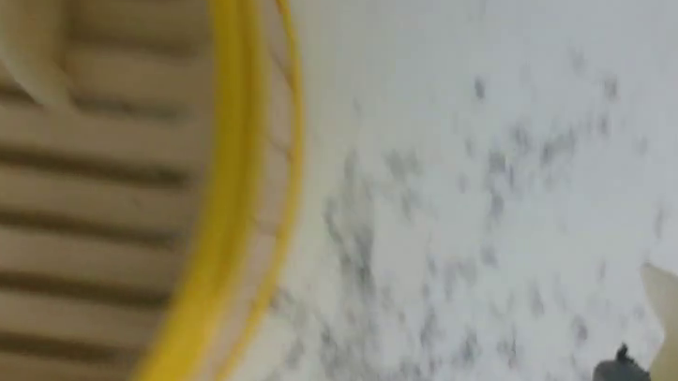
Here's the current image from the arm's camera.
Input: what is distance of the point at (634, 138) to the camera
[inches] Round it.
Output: 9 in
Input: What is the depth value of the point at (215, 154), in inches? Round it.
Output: 7 in
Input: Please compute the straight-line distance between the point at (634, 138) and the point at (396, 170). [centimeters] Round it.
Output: 6 cm
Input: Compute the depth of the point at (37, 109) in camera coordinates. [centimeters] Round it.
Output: 21 cm
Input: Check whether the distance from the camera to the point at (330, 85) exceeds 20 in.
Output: no
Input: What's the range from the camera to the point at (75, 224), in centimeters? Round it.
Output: 21 cm
